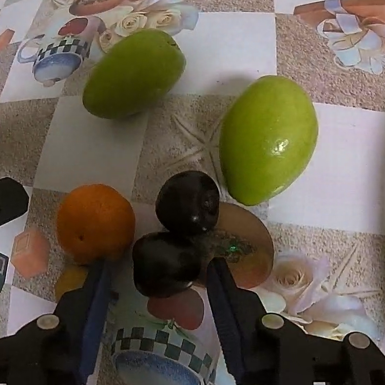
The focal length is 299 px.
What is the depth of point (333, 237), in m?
0.115
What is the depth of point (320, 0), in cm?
13.9
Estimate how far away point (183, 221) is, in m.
0.120
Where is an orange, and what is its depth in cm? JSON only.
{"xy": [95, 223], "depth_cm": 12.1}
